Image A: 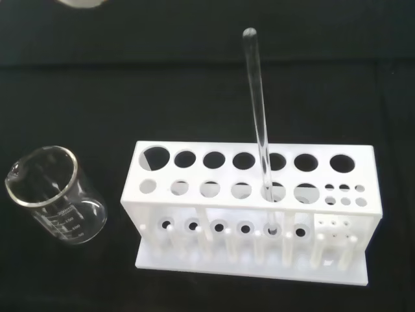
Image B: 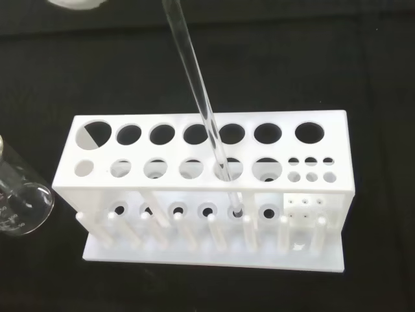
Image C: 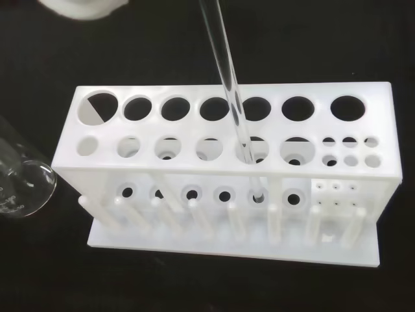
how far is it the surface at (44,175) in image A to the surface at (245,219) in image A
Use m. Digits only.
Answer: 0.214
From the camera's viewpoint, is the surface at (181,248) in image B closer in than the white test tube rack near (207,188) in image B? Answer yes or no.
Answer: No.
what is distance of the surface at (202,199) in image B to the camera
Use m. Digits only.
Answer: 0.377
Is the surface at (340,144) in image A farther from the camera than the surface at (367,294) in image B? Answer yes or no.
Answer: Yes.
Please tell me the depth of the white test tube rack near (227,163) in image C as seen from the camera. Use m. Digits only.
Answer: 0.252
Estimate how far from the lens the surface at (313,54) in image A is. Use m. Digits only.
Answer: 0.573
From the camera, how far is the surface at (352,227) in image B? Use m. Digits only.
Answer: 0.350
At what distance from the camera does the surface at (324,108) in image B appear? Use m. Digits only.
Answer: 0.422
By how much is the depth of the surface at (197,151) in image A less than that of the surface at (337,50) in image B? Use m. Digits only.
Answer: 0.077
